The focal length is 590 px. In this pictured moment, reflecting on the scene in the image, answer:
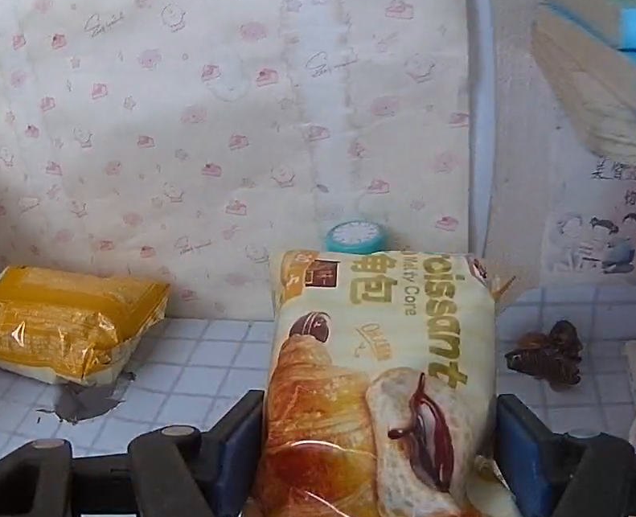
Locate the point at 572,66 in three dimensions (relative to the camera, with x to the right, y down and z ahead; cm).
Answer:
(6.2, -4.8, 13.3)

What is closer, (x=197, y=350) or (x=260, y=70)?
(x=260, y=70)

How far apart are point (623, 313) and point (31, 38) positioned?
31.3cm

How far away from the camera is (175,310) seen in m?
0.339

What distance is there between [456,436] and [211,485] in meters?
0.047

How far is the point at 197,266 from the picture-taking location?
317mm

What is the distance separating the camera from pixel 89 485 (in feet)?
0.274

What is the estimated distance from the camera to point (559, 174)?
22.3 centimetres

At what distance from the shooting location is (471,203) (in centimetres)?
26.6

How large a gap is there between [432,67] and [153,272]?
188mm

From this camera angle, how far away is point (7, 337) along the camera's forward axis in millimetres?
278

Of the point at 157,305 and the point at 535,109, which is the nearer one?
the point at 535,109

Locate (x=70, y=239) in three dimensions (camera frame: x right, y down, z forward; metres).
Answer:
(-0.143, -0.011, 0.325)

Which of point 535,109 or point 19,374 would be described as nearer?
point 535,109

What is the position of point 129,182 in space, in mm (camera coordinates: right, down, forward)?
(-97, -38, 295)

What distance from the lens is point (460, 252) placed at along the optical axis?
274mm

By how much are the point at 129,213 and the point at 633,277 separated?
0.249m

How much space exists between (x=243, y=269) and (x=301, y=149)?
0.077 m

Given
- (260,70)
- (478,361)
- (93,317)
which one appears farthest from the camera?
(93,317)

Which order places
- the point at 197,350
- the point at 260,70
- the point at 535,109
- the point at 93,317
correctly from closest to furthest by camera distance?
the point at 535,109 → the point at 260,70 → the point at 93,317 → the point at 197,350

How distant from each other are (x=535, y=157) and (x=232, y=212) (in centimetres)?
14.6

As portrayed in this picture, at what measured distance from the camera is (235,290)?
0.320m

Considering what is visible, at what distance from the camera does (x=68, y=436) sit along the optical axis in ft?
0.847
